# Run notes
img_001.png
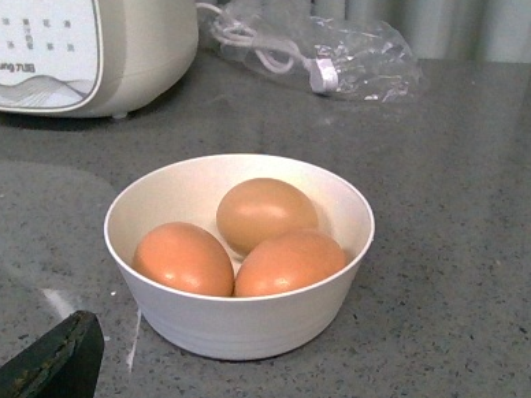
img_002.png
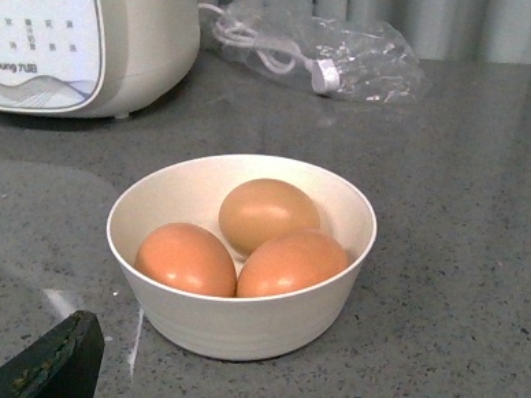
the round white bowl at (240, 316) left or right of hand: left
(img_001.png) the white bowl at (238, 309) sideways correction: 0.8 in left
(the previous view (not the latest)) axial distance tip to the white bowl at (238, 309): 3.0 in
